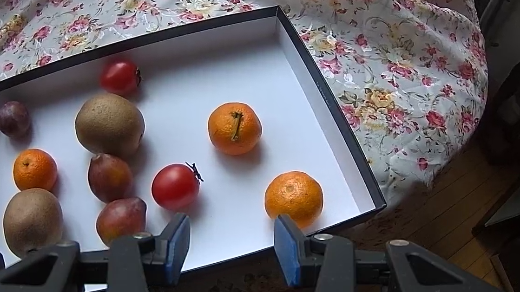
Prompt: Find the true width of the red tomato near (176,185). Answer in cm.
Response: 3.8 centimeters

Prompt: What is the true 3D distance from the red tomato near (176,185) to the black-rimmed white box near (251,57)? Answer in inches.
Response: 6.1 inches

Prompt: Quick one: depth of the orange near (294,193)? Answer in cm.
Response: 23.2 centimeters

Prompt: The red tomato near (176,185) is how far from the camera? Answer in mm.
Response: 245 millimeters

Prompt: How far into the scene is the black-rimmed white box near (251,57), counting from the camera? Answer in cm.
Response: 33.4 centimeters

